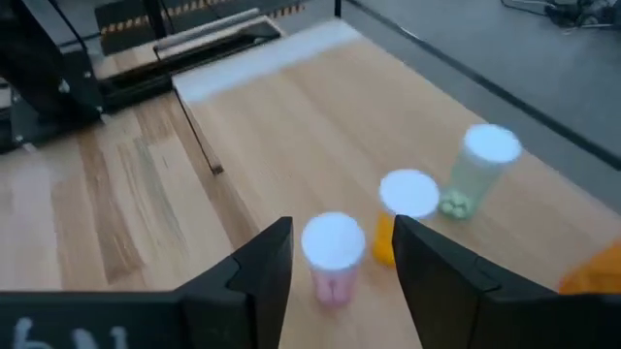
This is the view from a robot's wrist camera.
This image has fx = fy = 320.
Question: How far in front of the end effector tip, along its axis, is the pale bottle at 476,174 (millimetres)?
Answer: 60 millimetres

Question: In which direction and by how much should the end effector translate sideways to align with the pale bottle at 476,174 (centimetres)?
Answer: Right: 8 centimetres

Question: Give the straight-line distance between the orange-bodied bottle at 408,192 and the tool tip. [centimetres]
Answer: 5 centimetres

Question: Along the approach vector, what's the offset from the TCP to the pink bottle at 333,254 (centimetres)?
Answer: 1 centimetre

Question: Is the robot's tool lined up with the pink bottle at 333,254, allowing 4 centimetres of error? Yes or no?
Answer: Yes

